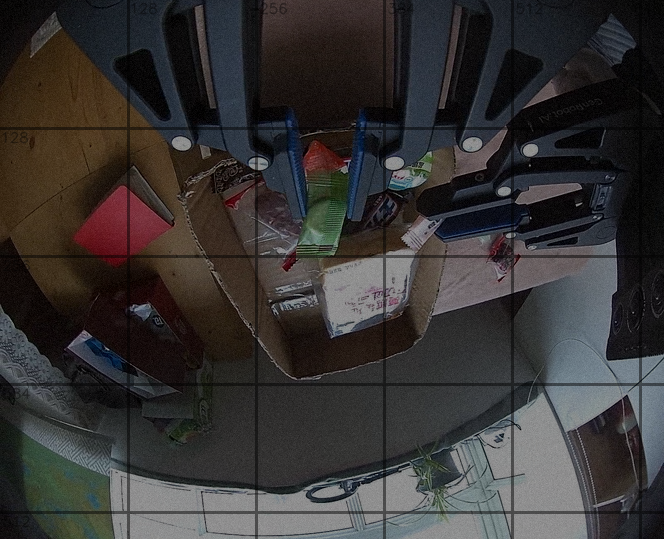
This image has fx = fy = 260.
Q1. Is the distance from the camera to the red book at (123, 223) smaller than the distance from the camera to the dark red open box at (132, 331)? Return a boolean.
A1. True

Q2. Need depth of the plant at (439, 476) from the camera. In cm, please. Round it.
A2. 53 cm.

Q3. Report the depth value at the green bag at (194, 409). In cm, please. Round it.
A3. 56 cm.

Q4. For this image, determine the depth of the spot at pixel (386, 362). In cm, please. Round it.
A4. 77 cm.

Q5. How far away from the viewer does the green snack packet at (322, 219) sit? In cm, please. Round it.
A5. 12 cm.

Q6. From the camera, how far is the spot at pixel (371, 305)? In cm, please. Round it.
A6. 24 cm.

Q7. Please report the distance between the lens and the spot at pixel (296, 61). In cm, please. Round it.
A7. 13 cm.

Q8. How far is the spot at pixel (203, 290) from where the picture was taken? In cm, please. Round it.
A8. 57 cm.

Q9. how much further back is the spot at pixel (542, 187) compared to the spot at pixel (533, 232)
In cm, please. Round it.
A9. 13 cm.

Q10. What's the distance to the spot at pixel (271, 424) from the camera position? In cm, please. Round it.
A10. 63 cm.

